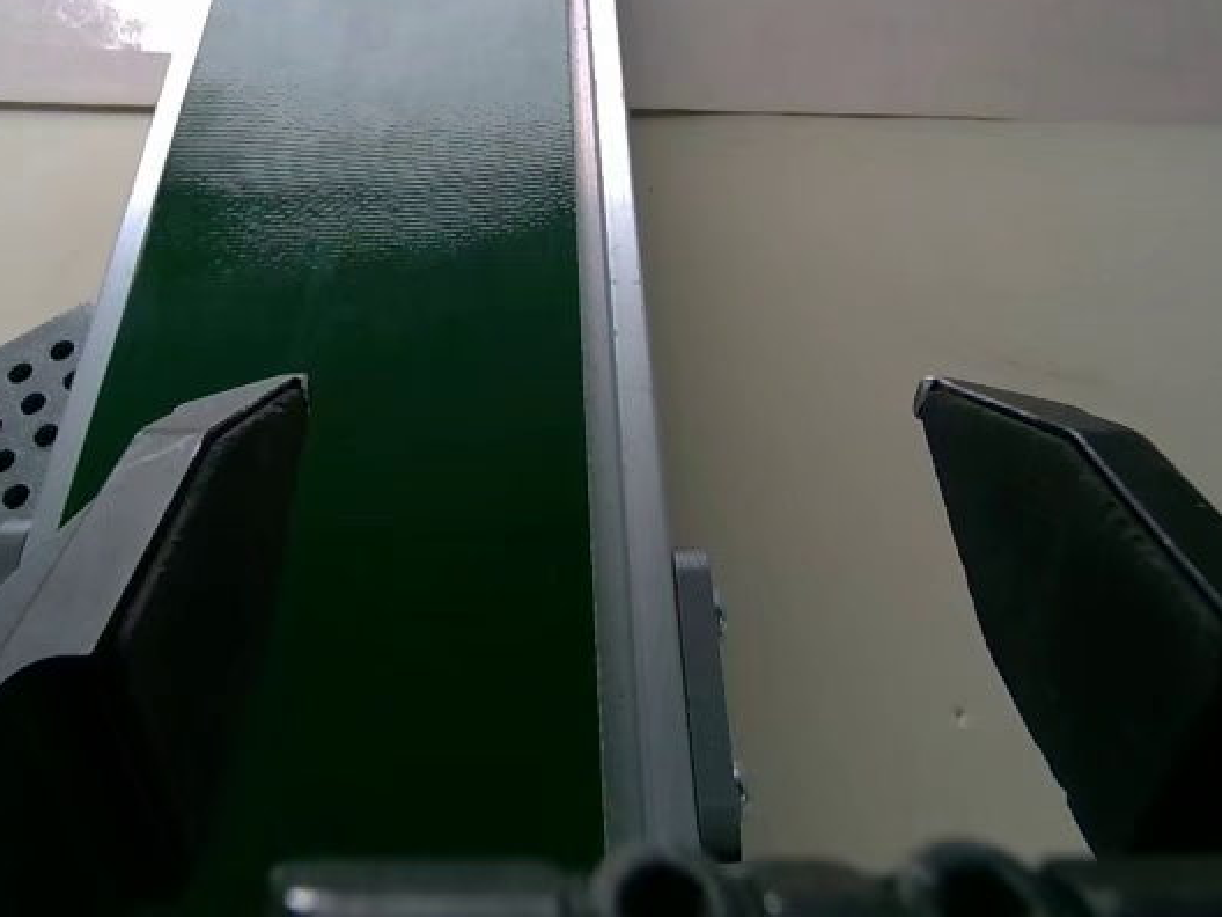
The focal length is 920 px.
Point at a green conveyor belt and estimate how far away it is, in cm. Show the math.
Pixel: (364, 228)
Edges: (110, 365), (580, 345)
Apparent size = √((580 − 110)² + (365 − 345)²) = 470 px
Physical size ≈ 7.9 cm
Distance from the camera = focal length × physical size / apparent size = 920 × 7.9 / 470 = 15.5 cm
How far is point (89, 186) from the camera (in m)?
0.278
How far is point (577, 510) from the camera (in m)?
0.134
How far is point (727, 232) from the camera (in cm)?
23.4
